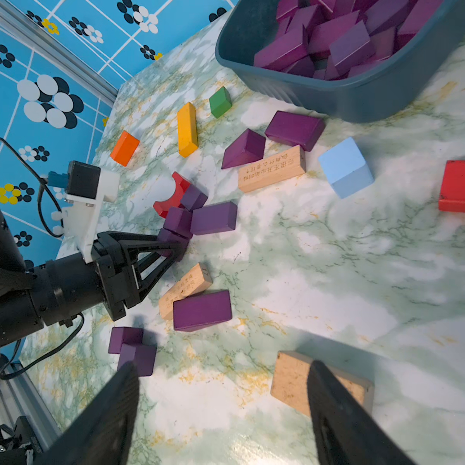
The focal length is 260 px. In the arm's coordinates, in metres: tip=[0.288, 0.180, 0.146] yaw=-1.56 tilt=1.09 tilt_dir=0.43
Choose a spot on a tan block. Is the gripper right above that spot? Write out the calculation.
Tan block: pixel (288, 379)
Going straight down, the gripper lands at: (329, 375)
Error right in the image ~ -0.020 m
Error up in the image ~ -0.003 m
Image right, in the arm's axes = (cos(yaw), sin(yaw)) = (cos(-1.56), sin(-1.56)) = (0.011, -1.000)
Image up, in the arm's axes = (-sin(yaw), cos(yaw)) = (1.000, 0.011)
Move = error right * image right + error up * image up = -0.020 * (0.011, -1.000) + (-0.003) * (1.000, 0.011) = (-0.003, 0.020) m
Goal = tip + move = (0.288, 0.180) + (-0.003, 0.020) = (0.285, 0.200) m
Length of the move = sqrt((-0.003)**2 + 0.020**2) = 0.02022 m
Lined up (within 0.02 m)? 0.02022 >= 0.02, so no
